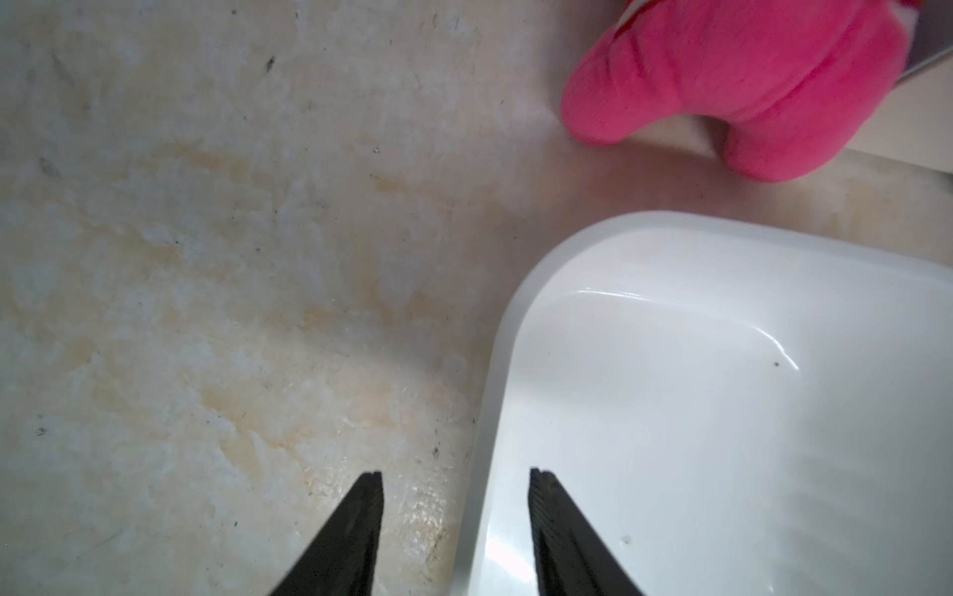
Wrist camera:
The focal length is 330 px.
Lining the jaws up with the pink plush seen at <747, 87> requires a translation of 9cm to the right and 10cm up.
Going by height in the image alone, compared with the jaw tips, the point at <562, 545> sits lower.
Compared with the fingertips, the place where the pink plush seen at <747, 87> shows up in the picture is higher.
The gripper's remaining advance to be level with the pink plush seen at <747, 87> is 6cm.
